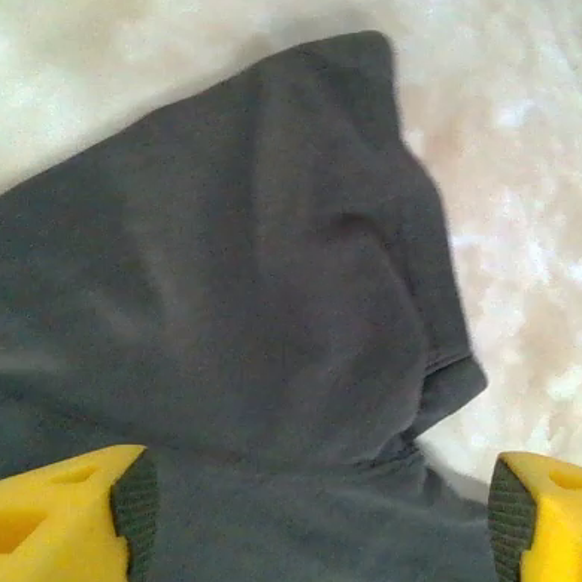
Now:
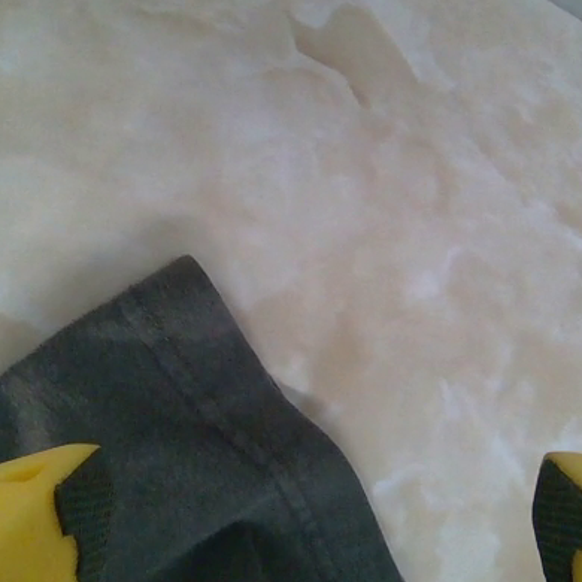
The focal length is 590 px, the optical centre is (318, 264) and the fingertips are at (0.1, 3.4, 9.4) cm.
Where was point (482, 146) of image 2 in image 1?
[559, 41]
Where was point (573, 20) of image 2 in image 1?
out of view
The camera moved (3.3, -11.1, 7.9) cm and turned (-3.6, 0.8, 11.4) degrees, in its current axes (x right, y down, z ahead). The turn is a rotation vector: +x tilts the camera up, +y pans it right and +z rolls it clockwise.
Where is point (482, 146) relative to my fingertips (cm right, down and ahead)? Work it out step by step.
Same point in image 1: (559, 41)
Lens distortion: small
With the camera's turn undone = (559, 41) rotated by (3.6, -0.8, -11.4) degrees = (503, -45)
Disparity in y = -45 - 146 = -191 px
Pixels from centre = -45 - 264 = -309 px
Depth = (focal length · move down - pixels from centre · move ahead) / disparity = (590 · (-11.1) - (-309) · 7.9) / (-191) = (-6549 - (-2441.1)) / (-191) = -4107.9 / (-191) = 21.5 cm
Right of the camera = (x - centre x) · depth / focal length = (482 - 318) · 21.5 / 590 = 6.0 cm
Down from the camera = (y - centre y) · depth / focal length = (146 - 264) · 21.5 / 590 = -4.3 cm
From the fingertips = (right, down, depth) - fingertips = (6.0, -4.3, 21.5) - (0.1, 3.4, 9.4) = (5.9, -7.7, 12.1) cm
Between the fingers? no
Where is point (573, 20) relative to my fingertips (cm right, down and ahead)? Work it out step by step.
Same point in image 1: out of view, so can't triangulate
Estimated depth ≈ 23.2 cm
Right of the camera ≈ 10.2 cm
Down from the camera ≈ -9.7 cm
From the fingertips = (right, down, depth) - fingertips = (10.2, -9.7, 23.2) - (0.1, 3.4, 9.4) = (10.1, -13.1, 13.8) cm
Between the fingers? no
